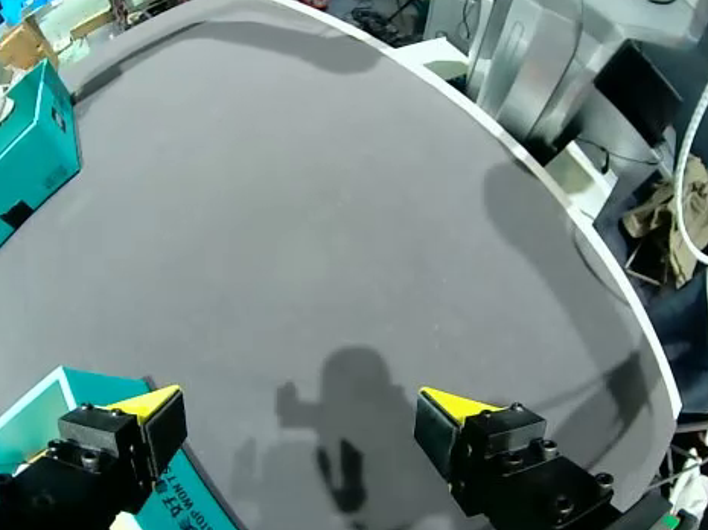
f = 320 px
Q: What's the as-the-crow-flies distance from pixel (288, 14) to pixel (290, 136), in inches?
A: 18.7 inches.
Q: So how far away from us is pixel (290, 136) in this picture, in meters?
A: 0.435 meters.
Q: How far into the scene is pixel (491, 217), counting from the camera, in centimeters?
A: 40.9 centimeters.
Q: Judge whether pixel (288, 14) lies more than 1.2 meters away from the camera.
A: No.
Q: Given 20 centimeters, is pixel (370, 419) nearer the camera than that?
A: No.
